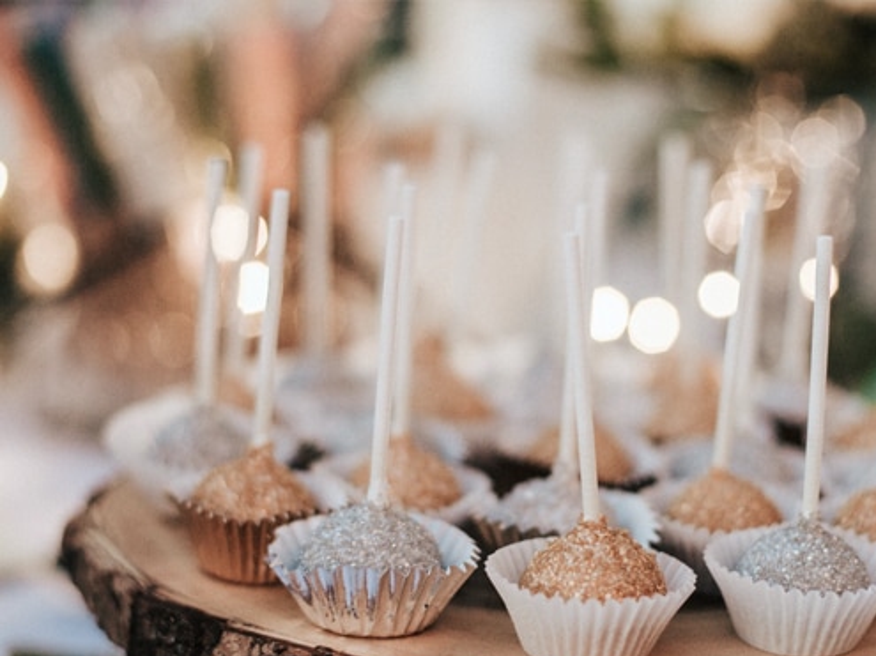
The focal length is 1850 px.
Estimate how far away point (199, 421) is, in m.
0.67
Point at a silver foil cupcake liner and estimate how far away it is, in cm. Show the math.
Pixel: (372, 587)
Opposite edges: (280, 580), (461, 584)
Apparent span = √((461 - 280)² + (584 - 580)²) = 181 px
True span ≈ 5.4 cm
Depth = focal length · true span / apparent span = 1850 · 5.4 / 181 = 55.2 cm
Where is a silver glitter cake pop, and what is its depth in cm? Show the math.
Pixel: (370, 541)
Opposite edges: (307, 543), (436, 543)
Apparent span = 436 - 307 = 129 px
True span ≈ 3.9 cm
Depth = focal length · true span / apparent span = 1850 · 3.9 / 129 = 55.9 cm
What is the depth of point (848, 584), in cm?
55.5
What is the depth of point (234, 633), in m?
0.55
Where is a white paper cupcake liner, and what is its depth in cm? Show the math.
Pixel: (586, 617)
Opposite edges: (503, 602), (666, 626)
Apparent span = √((666 - 503)² + (626 - 602)²) = 165 px
True span ≈ 4.8 cm
Depth = focal length · true span / apparent span = 1850 · 4.8 / 165 = 53.8 cm
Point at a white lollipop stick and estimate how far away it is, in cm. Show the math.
Pixel: (384, 361)
Opposite edges: (374, 503), (395, 216)
Apparent span = √((395 - 374)² + (503 - 216)²) = 288 px
True span ≈ 8.6 cm
Depth = focal length · true span / apparent span = 1850 · 8.6 / 288 = 55.2 cm
